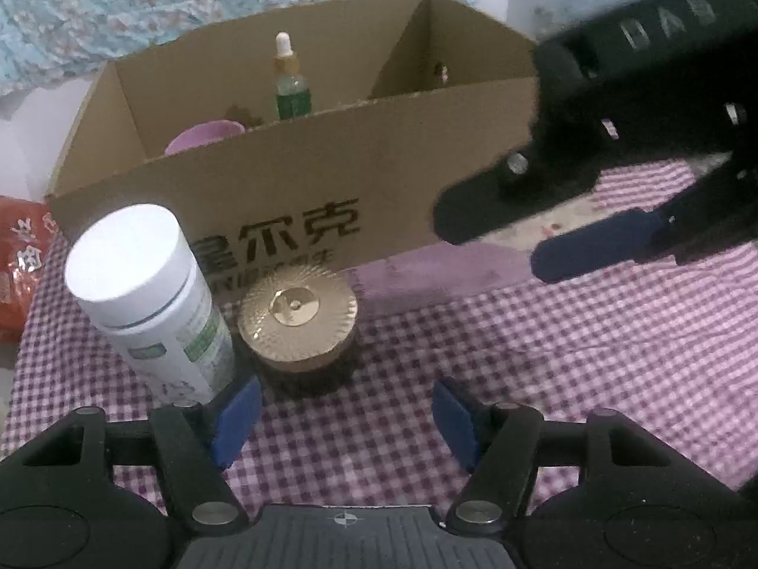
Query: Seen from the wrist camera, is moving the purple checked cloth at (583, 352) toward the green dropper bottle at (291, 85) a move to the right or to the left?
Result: left
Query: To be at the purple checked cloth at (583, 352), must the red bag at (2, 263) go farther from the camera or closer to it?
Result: closer
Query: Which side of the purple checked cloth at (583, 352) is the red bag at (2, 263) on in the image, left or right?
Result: left
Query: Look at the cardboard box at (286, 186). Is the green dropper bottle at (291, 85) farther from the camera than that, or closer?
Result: farther
